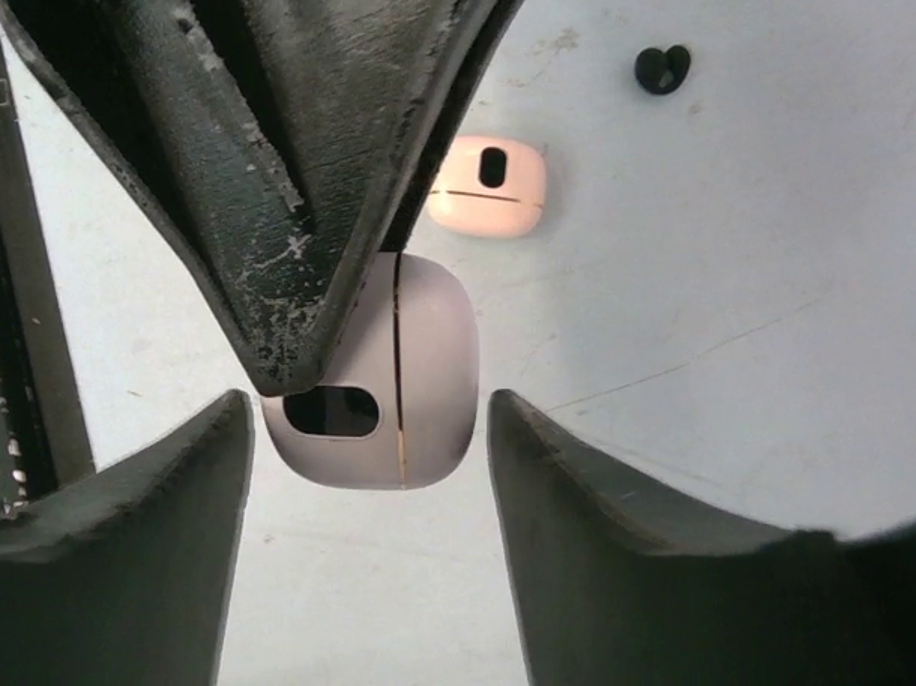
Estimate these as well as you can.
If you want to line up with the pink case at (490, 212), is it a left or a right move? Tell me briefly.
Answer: Going by the photo, right.
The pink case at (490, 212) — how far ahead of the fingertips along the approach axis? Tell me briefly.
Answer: Something like 14.0 centimetres.
